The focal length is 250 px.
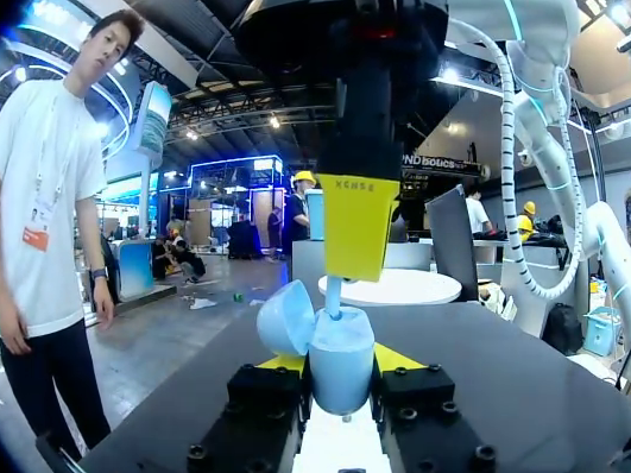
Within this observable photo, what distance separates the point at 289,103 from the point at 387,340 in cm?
597.4

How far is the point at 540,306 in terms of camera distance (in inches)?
50.06

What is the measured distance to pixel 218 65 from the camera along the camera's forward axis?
4.384m

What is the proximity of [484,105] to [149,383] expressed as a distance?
249.72 inches

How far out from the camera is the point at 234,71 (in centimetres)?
466.3

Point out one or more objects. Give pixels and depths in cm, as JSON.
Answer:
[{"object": "pale blue earbud", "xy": [333, 298], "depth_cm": 10.1}]

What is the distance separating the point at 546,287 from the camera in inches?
49.08

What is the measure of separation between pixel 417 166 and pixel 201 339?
5105 mm

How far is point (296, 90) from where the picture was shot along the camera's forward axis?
516.4 cm

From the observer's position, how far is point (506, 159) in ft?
0.393

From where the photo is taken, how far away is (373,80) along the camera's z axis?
73mm

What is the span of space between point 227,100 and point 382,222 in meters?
6.590

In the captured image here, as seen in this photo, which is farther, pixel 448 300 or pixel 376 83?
pixel 448 300

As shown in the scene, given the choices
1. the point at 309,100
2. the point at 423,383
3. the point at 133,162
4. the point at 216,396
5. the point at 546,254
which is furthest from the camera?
the point at 309,100

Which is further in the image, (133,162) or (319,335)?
(133,162)

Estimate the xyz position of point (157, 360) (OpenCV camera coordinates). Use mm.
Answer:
(-1165, 856, 1372)

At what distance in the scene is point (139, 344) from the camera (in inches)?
61.29

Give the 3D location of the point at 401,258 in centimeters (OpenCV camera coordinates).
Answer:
(50.8, 12.9, 142.8)
